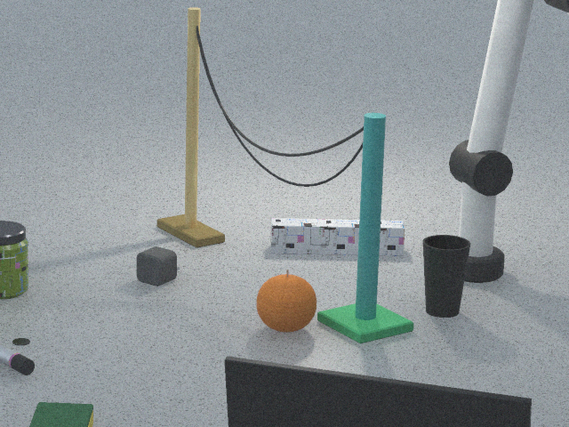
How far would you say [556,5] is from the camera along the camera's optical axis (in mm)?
2722

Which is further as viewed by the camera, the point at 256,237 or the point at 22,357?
the point at 256,237

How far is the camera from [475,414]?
1880 mm

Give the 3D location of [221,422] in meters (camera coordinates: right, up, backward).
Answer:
(-0.075, -0.251, -2.263)

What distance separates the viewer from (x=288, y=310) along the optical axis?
2.51 m

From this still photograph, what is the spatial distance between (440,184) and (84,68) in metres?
1.02

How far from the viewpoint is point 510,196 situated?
3.17 meters

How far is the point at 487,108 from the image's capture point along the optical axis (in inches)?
106.43

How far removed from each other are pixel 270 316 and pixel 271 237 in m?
0.34

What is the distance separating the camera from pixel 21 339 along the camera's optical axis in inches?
98.07

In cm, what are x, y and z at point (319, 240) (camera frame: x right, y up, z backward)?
(5.3, -4.1, -285.1)

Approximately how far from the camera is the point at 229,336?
2.53 m

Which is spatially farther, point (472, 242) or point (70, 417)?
point (472, 242)

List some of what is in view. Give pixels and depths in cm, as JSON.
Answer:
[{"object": "cup", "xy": [444, 273], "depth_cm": 259.4}, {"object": "plug", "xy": [156, 266], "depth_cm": 269.2}]

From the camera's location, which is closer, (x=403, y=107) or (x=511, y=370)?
(x=511, y=370)

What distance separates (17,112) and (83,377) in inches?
50.97

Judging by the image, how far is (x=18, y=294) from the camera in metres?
2.64

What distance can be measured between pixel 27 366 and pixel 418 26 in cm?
224.4
